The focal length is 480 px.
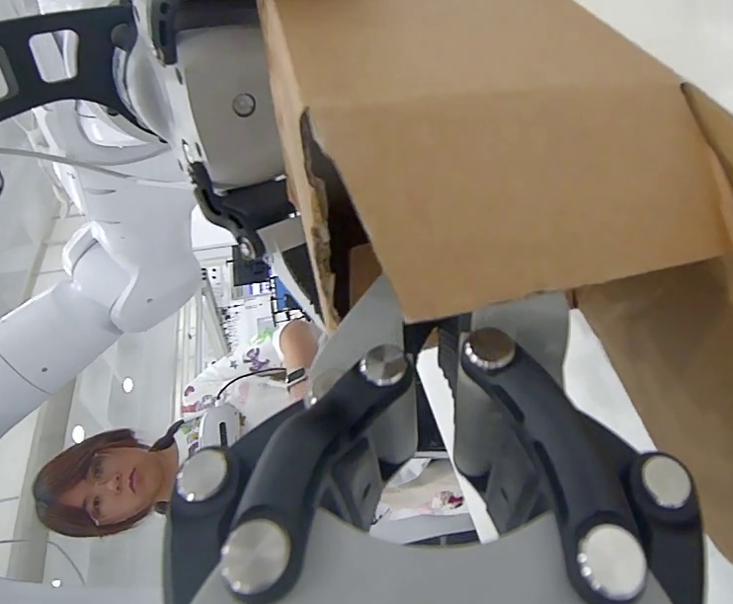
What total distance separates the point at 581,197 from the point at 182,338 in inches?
270.07

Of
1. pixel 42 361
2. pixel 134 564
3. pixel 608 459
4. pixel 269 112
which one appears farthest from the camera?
pixel 134 564

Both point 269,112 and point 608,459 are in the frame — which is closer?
point 608,459

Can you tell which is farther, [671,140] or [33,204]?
[33,204]

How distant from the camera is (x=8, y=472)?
14.866 ft

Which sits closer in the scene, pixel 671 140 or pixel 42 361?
pixel 671 140

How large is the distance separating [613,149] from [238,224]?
14.1 cm

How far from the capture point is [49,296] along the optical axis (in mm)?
508

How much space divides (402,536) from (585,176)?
1.967ft

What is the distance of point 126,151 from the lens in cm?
31.1

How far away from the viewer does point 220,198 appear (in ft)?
0.592

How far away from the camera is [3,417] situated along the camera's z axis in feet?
1.699

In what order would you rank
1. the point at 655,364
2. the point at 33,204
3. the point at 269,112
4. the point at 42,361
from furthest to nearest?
1. the point at 33,204
2. the point at 42,361
3. the point at 269,112
4. the point at 655,364

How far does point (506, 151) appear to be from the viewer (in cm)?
7.6

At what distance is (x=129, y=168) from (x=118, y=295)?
0.195 metres

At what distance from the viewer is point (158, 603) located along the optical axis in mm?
468

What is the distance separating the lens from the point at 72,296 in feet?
1.645

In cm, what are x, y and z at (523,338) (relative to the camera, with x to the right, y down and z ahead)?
(3.0, 0.7, 9.0)

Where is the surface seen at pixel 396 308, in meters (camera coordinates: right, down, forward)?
(0.006, 0.001, 0.102)

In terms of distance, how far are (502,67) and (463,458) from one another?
0.249ft

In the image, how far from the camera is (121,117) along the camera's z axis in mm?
223

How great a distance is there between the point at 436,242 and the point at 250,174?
0.412 ft

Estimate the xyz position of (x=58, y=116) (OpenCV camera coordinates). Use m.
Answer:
(-0.179, -0.107, 0.287)
